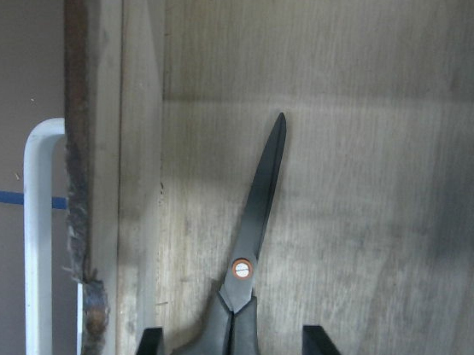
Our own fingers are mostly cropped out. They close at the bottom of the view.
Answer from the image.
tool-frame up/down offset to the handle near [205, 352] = 29 millimetres down
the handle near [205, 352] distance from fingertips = 61 millimetres
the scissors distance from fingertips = 61 millimetres
